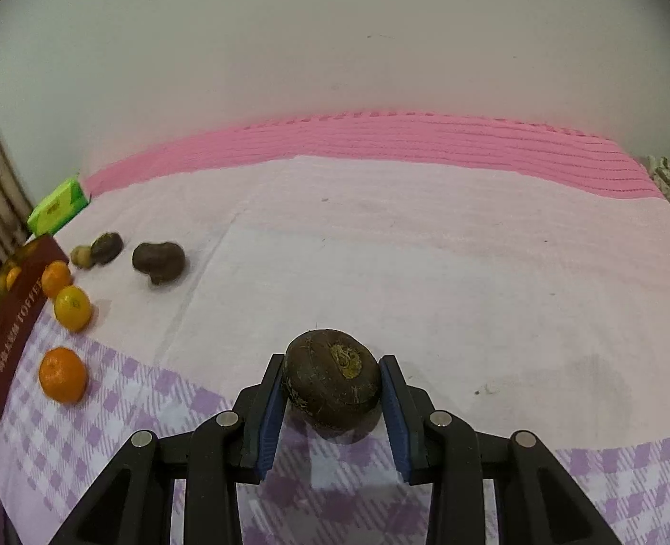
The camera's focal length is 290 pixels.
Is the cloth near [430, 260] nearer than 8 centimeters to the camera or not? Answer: no
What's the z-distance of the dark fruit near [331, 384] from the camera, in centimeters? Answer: 9.6 centimeters
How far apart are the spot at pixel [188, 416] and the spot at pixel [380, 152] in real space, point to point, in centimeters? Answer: 28.1 centimeters
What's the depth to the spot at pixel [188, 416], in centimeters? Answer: 11.6 centimeters
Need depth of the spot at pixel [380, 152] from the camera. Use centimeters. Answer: 28.4 centimeters
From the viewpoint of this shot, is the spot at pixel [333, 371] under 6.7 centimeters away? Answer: no
